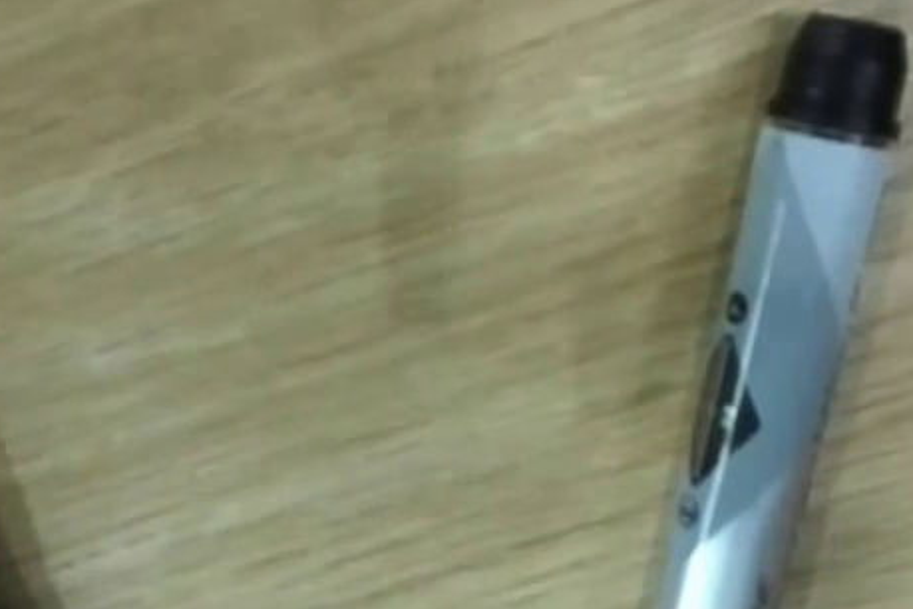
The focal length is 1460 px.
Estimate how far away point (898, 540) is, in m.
0.198
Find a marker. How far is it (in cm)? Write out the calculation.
Location: (814, 172)
Edges: (676, 486), (798, 515)
Apparent size = sqrt((798 - 676)**2 + (515 - 486)**2) = 125 px
Physical size ~ 1.5 cm
Depth = focal length * physical size / apparent size = 1460 * 1.5 / 125 = 17.5 cm
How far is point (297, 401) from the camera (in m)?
0.192
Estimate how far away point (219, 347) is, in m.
0.189
